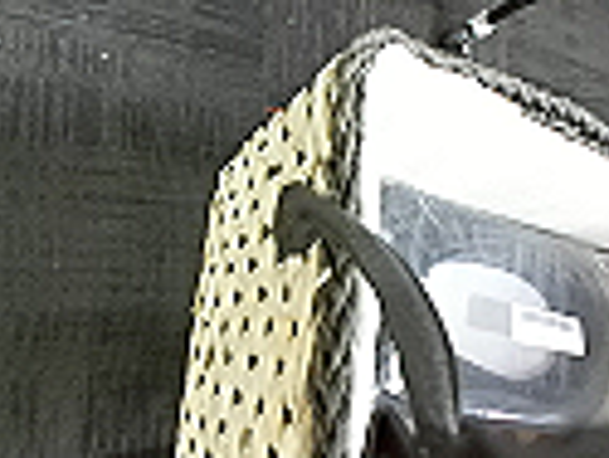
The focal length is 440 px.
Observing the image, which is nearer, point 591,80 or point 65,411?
point 65,411

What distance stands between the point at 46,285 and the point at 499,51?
1033 mm

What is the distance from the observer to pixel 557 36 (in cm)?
113.6

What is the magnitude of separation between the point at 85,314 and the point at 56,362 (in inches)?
2.62

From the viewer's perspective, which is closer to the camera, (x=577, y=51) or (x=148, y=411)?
(x=148, y=411)

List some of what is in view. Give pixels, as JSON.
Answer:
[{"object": "dark loop handle", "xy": [392, 294]}, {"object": "basket", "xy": [275, 328]}, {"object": "white label", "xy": [509, 324]}]

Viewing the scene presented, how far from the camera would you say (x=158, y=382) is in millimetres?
608

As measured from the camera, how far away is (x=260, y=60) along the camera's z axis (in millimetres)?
739

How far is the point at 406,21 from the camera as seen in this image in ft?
2.948

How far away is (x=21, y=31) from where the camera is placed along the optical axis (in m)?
0.583

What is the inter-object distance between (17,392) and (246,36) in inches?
23.81

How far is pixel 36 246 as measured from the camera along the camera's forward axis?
0.562 metres

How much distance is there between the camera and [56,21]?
1.977 ft

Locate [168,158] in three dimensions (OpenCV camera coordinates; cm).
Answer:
(-19.7, -10.3, 64.8)

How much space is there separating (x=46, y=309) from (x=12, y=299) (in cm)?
3.8

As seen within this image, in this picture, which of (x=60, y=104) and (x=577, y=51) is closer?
(x=60, y=104)

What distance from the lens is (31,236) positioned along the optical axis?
561 millimetres

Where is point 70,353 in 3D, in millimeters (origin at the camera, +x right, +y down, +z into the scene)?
(-297, 159, 565)
